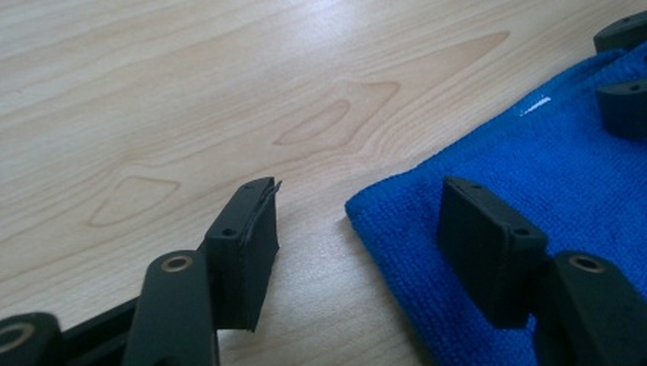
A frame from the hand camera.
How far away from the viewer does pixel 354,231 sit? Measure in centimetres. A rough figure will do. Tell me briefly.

Pixel 354,231 sits 11 centimetres from the camera.

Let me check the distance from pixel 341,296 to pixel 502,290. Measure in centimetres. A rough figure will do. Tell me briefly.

The 3D distance between pixel 341,296 and pixel 502,290 comes to 5 centimetres.

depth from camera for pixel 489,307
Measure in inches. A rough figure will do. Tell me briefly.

From the viewpoint of this photo, pixel 489,307 is 3 inches away.

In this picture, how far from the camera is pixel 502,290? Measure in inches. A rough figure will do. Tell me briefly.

Seen from the camera, pixel 502,290 lies at a depth of 3 inches.

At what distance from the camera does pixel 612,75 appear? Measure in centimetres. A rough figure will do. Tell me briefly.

Pixel 612,75 is at a depth of 13 centimetres.

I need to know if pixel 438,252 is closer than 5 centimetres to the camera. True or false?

false

